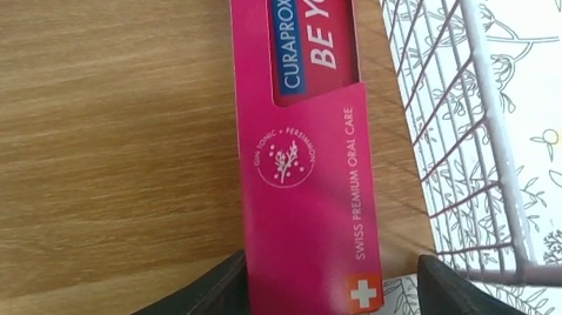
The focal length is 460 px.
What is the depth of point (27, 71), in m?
0.160
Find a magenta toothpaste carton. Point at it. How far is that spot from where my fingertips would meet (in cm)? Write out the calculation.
Where the fingertips would meet: at (335, 264), depth ≈ 14.9 cm
Magenta toothpaste carton: at (308, 122), depth ≈ 12.4 cm
Ahead = object depth - fingertip depth = 12.4 - 14.9 = -2.5 cm
Right of the fingertips ≈ -0.7 cm
Down from the fingertips ≈ -4.1 cm
Distance = √(ahead² + right² + down²) = √((-2.5)² + (-0.7)² + (-4.1)²) = 4.9 cm
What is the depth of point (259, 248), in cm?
12.1
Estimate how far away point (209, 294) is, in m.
0.106
